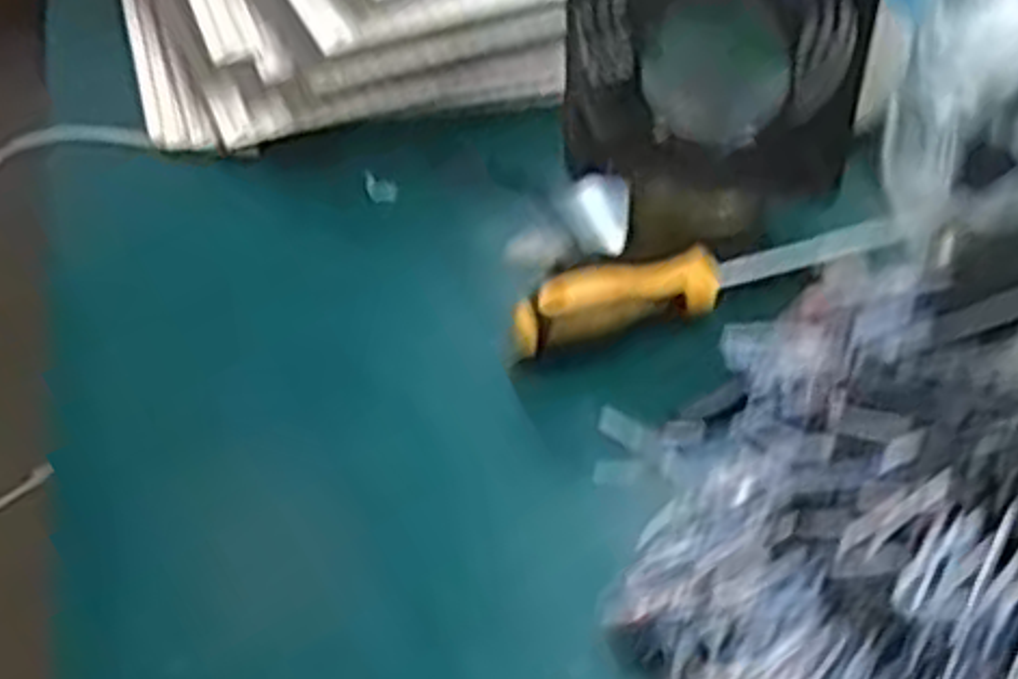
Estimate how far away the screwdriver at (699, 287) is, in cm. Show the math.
Edges: (512, 323), (893, 224)
Real size across the view ≈ 16.9 cm
Size in pixels = √((893 − 512)² + (323 − 224)²) = 394 px
Focal length ≈ 1260 px
Distance = focal length × real size ÷ size in pixels = 1260 × 16.9 ÷ 394 = 54.0 cm
